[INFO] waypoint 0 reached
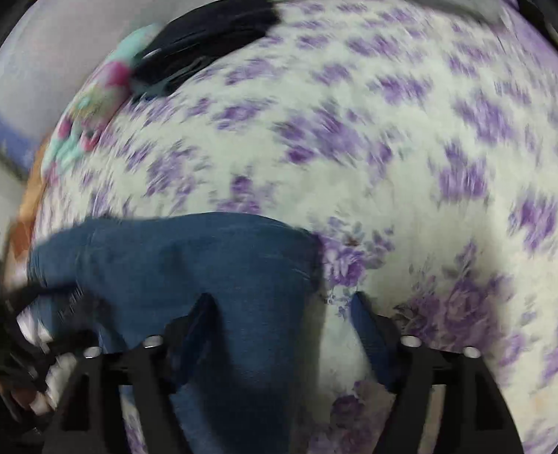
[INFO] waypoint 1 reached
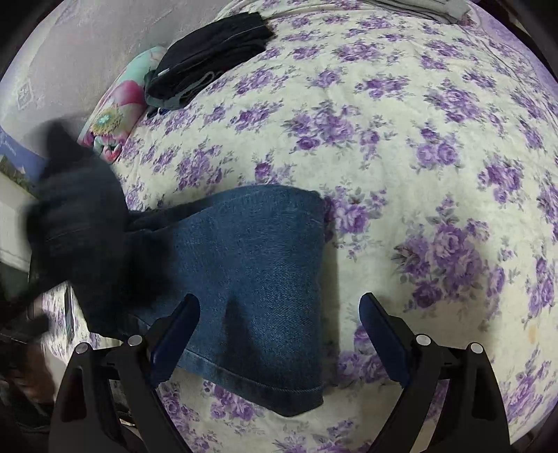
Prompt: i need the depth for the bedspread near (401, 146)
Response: 148mm

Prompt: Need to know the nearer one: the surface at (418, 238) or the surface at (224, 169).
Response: the surface at (418, 238)

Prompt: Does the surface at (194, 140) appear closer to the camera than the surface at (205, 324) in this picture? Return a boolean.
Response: false

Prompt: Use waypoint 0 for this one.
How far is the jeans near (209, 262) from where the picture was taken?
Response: 117mm

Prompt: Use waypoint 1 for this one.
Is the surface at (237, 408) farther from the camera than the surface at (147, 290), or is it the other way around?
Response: the surface at (147, 290)

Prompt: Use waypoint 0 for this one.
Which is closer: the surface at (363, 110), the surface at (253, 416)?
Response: the surface at (253, 416)

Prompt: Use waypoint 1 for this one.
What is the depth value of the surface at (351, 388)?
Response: 109mm

